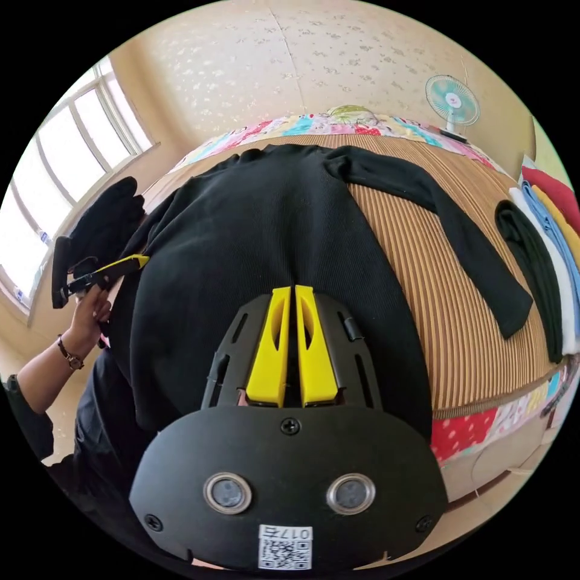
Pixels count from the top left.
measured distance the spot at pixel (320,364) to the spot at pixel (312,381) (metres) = 0.01
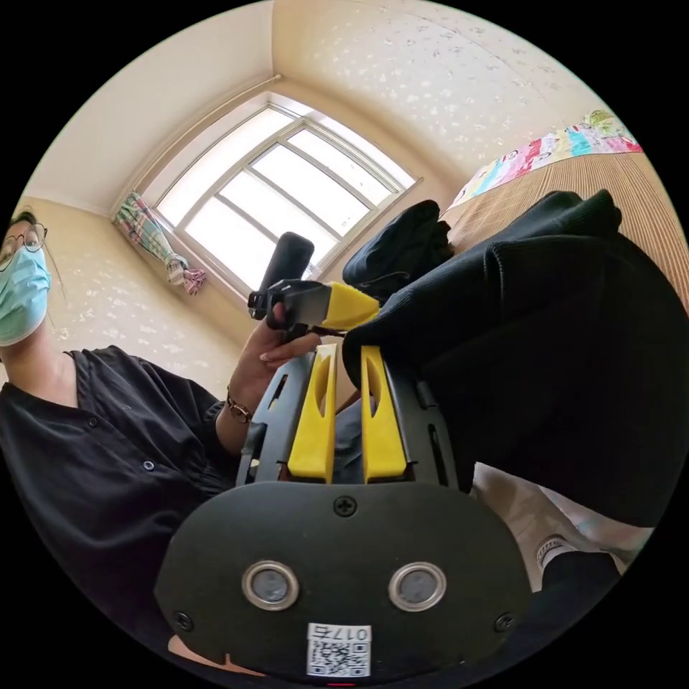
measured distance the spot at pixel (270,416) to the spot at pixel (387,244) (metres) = 0.61
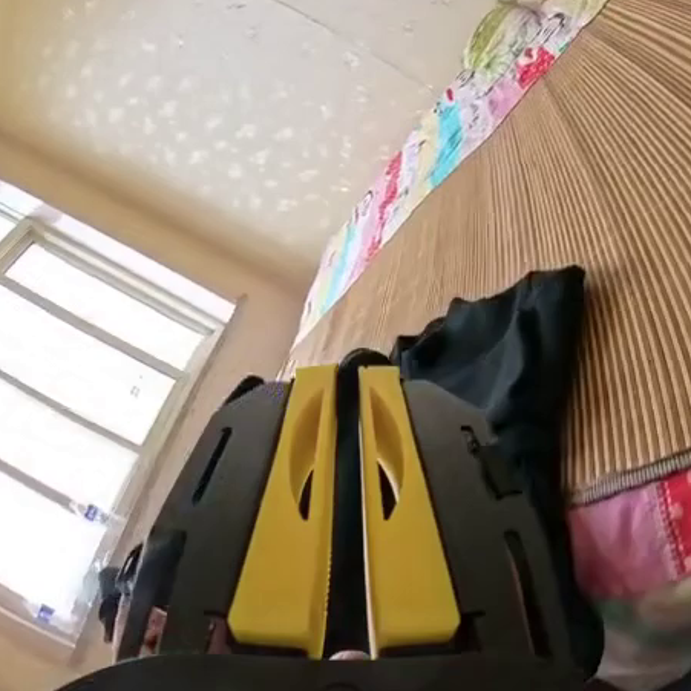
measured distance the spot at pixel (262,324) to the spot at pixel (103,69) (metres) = 1.60
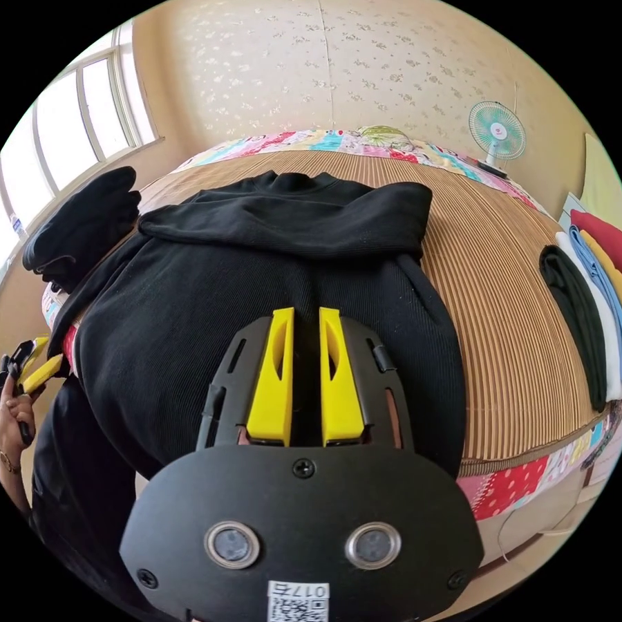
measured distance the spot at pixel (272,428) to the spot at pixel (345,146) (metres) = 1.08
